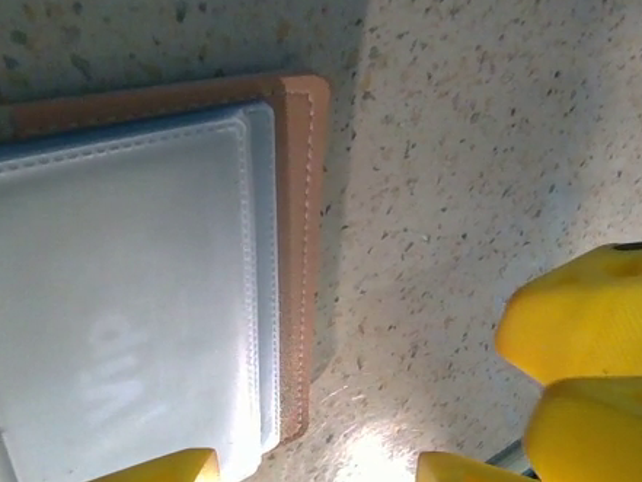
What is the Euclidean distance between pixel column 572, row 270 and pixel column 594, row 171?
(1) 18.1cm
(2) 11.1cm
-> (2) 11.1cm
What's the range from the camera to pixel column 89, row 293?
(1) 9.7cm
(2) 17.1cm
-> (1) 9.7cm
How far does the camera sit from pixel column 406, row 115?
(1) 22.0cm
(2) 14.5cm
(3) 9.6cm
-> (2) 14.5cm
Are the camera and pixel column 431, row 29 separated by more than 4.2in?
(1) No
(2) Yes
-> (2) Yes
